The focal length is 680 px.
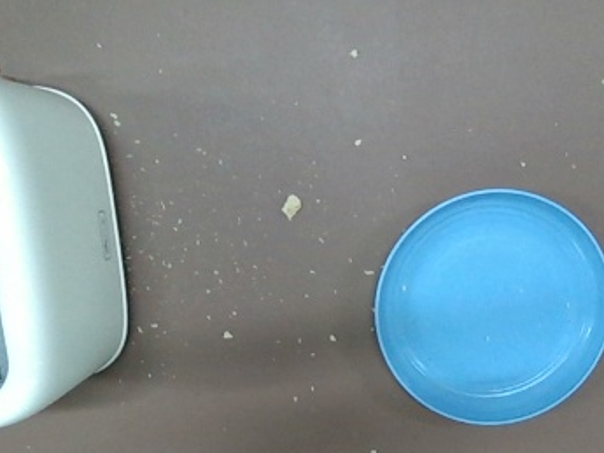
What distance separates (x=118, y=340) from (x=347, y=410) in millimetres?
200

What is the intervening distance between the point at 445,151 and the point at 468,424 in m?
0.23

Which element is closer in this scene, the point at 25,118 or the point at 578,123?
the point at 25,118

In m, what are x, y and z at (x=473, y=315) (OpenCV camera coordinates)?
(0.146, 0.076, 0.564)

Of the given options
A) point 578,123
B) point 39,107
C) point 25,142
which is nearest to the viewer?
point 25,142

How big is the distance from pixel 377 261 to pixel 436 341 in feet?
0.28

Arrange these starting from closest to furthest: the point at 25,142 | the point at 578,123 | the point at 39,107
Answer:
the point at 25,142 → the point at 39,107 → the point at 578,123

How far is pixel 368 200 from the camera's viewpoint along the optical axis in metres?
0.57

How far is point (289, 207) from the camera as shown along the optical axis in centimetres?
57.3

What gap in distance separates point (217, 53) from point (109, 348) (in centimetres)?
25.0

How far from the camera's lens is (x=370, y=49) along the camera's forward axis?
55.9 centimetres

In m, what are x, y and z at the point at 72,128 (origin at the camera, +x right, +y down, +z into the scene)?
(-0.163, -0.069, 0.519)

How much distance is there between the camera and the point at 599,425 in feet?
1.86

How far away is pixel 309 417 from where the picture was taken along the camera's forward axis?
58.5 cm

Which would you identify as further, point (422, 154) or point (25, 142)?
point (422, 154)

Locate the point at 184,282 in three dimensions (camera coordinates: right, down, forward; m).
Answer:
(-0.097, 0.048, 0.583)

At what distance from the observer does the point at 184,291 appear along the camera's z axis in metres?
0.58

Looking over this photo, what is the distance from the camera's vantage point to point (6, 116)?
1.429 ft

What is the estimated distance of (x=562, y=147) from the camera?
1.816ft

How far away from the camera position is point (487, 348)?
56.6 cm

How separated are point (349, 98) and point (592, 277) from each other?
0.823 feet

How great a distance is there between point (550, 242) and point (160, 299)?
1.090 feet
